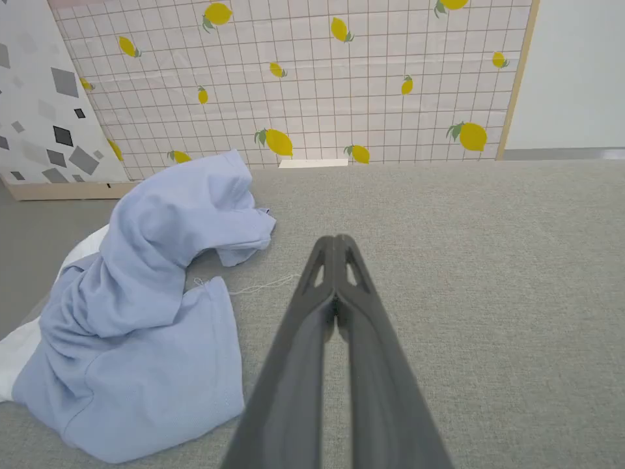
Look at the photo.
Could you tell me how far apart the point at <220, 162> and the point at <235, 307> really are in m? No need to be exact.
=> 0.17 m
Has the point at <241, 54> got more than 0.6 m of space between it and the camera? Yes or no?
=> Yes
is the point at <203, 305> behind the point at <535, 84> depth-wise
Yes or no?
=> No
